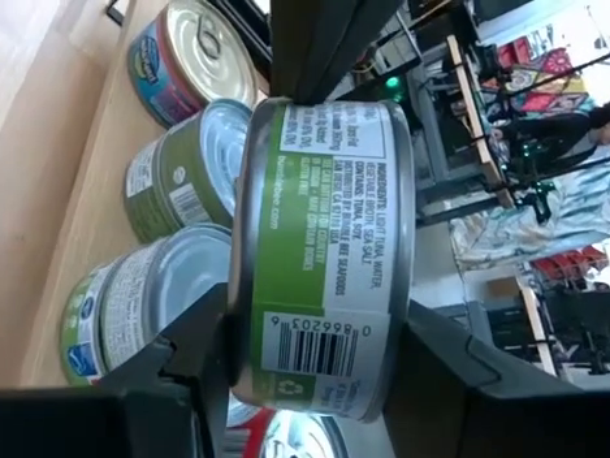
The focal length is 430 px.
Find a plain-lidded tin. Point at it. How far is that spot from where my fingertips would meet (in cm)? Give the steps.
Where the fingertips would meet: at (290, 304), depth: about 10.9 cm
Plain-lidded tin: at (323, 233), depth: about 8.4 cm
Ahead = object depth - fingertip depth = 8.4 - 10.9 = -2.5 cm
Right of the fingertips: about 0.4 cm
Down from the fingertips: about -1.8 cm
Distance = sqrt(ahead^2 + right^2 + down^2) = sqrt((-2.5)^2 + 0.4^2 + (-1.8)^2) = 3.1 cm
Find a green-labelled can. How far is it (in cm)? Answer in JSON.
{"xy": [184, 169], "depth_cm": 21.0}
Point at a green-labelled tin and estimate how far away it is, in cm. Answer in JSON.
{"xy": [79, 346], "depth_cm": 17.4}
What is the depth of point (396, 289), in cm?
8.2
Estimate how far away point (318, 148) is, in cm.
9.0
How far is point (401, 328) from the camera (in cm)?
8.1
